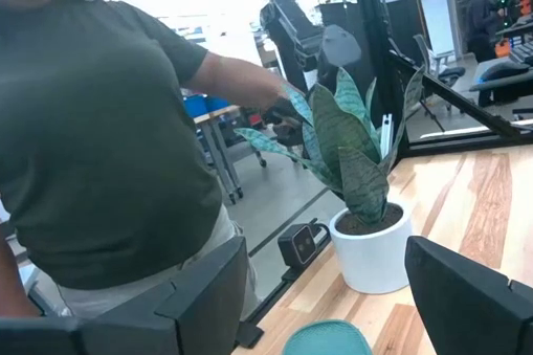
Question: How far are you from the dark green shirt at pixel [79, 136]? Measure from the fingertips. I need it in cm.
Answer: ~42.0 cm.

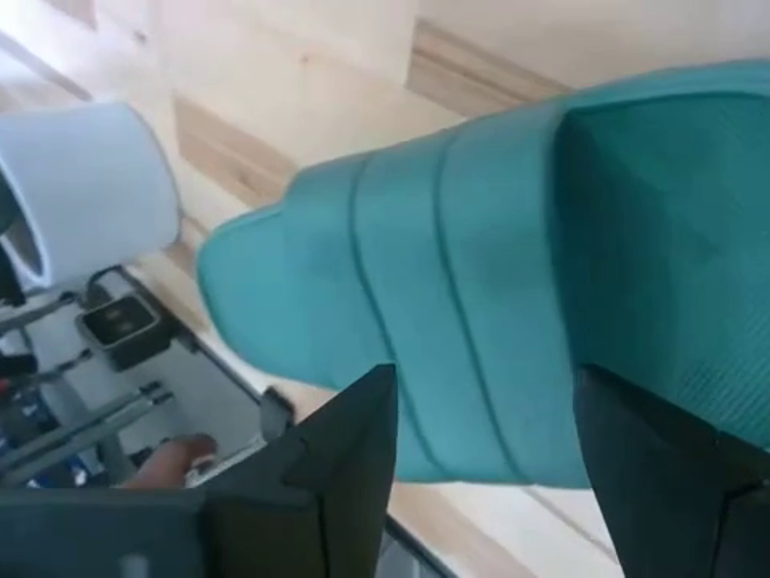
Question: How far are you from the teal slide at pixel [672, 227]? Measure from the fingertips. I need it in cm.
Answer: ~5.8 cm.

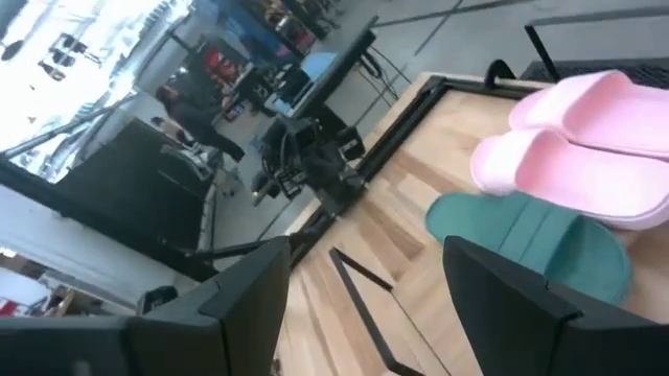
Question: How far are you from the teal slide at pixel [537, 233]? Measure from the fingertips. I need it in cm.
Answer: ~32.6 cm.

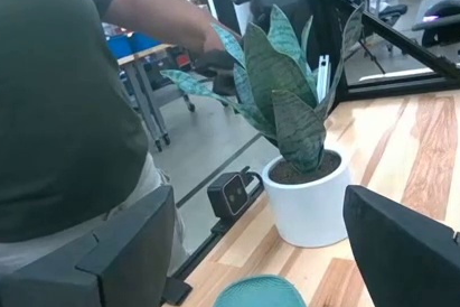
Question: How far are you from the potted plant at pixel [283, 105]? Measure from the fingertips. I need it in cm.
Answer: ~22.1 cm.

